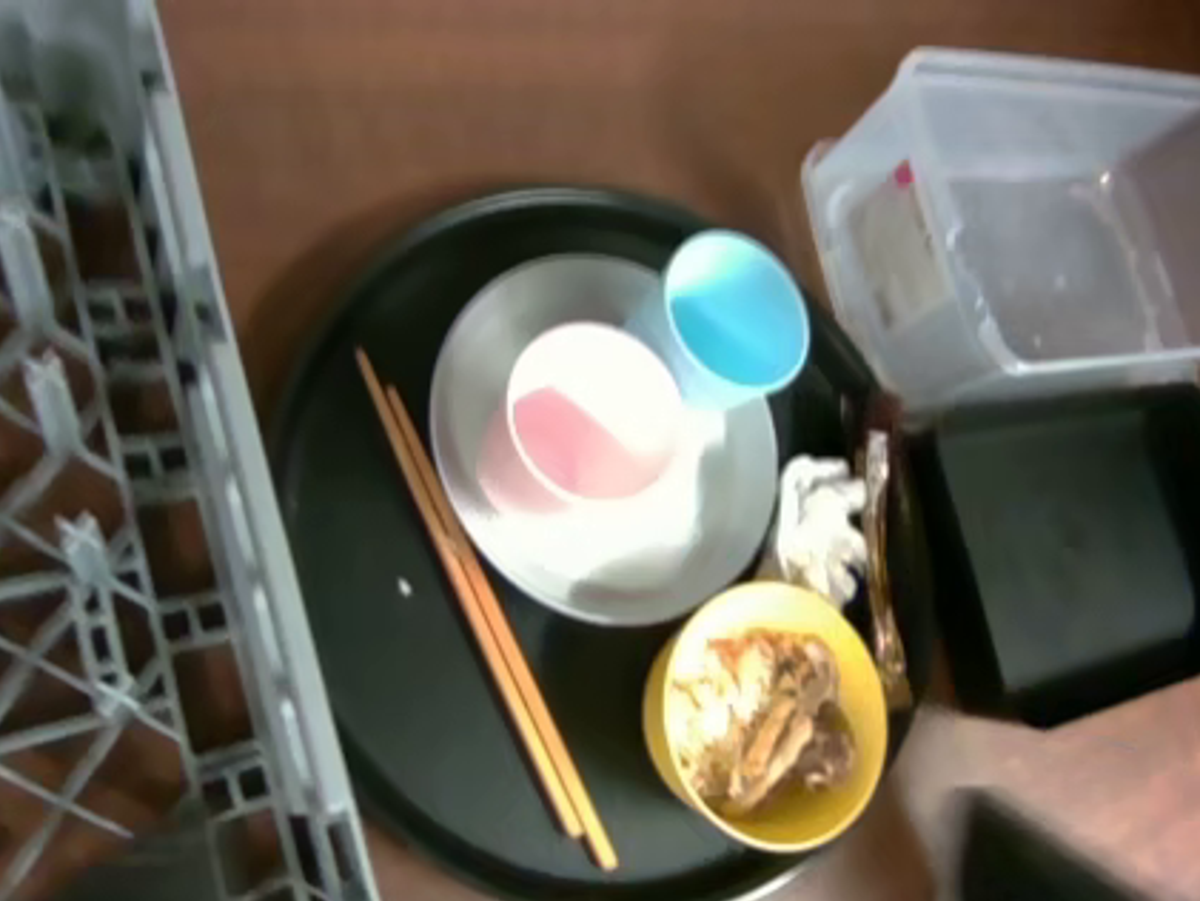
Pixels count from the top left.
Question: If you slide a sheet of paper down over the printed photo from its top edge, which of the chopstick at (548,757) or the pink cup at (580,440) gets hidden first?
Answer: The pink cup.

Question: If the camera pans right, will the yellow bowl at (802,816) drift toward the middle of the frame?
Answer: Yes.

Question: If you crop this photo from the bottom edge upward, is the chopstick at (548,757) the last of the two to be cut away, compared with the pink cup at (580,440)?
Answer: No.

